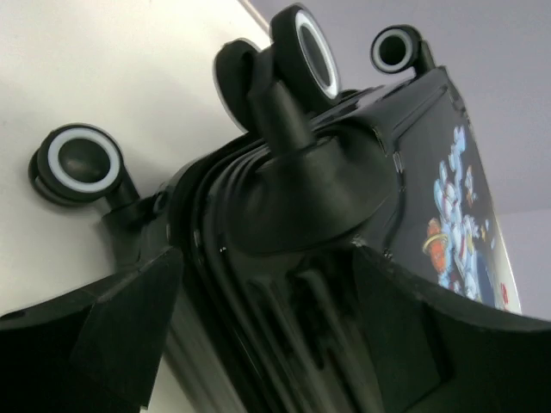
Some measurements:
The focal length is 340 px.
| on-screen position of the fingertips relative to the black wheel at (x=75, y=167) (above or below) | Below. |
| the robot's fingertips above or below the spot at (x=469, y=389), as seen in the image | Above. |
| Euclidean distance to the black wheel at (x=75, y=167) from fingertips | 17.6 cm. |
